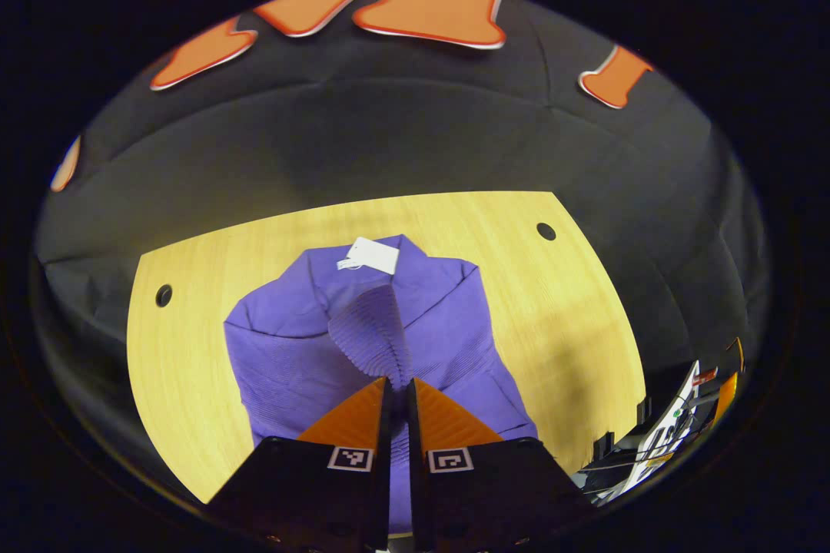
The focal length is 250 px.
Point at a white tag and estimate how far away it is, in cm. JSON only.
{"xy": [372, 254], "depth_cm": 38.7}
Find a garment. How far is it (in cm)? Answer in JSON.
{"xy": [308, 346], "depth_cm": 30.4}
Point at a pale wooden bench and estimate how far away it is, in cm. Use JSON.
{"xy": [570, 322], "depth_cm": 36.4}
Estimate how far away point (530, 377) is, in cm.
31.5
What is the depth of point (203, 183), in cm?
26.1
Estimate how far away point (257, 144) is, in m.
0.24
